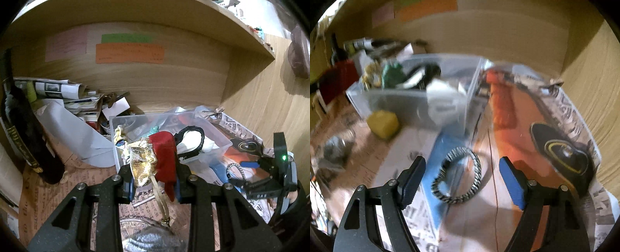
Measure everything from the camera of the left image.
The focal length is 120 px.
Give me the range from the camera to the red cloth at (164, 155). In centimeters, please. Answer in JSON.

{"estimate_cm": 9.1}

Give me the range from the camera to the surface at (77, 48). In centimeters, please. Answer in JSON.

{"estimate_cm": 23.1}

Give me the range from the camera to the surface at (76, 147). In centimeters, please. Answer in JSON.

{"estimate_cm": 21.8}

